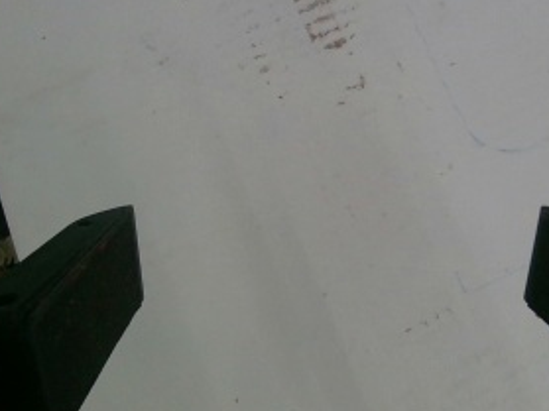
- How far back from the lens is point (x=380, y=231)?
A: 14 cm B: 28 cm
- B
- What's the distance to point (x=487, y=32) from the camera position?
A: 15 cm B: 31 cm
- B
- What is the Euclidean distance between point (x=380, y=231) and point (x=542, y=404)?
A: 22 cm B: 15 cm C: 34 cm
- B
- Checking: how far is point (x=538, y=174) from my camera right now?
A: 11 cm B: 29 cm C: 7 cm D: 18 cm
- B
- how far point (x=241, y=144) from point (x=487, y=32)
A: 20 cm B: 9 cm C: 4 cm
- A
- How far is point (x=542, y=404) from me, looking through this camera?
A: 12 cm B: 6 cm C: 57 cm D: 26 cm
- D
